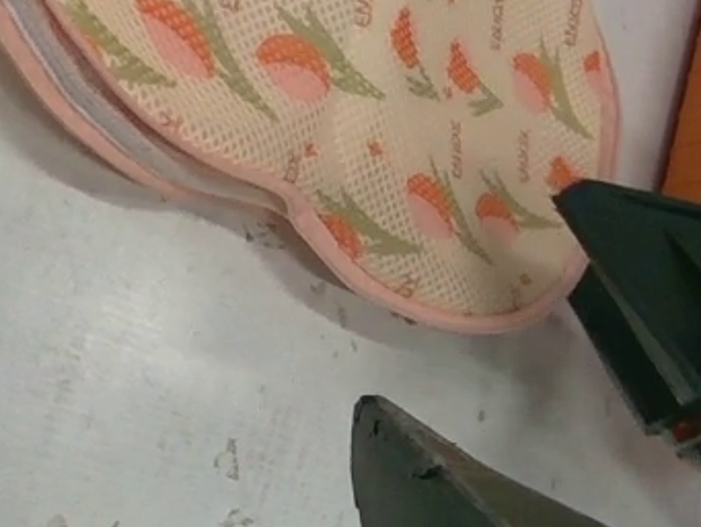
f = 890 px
- Measure how far pixel column 591, row 318 and pixel column 159, row 3 are from each other. In mm, please. Number only.
= 235
- Does pixel column 591, row 318 lie beyond 1000mm of the camera?
= no
- what depth is pixel column 159, row 3 at
In mm, please. Number only.
= 237
- What depth does the camera see pixel column 204, row 435 at in mm? Number only.
= 288
- How far off is pixel column 695, row 515 from whoever took this picture in mm? Number only.
= 590
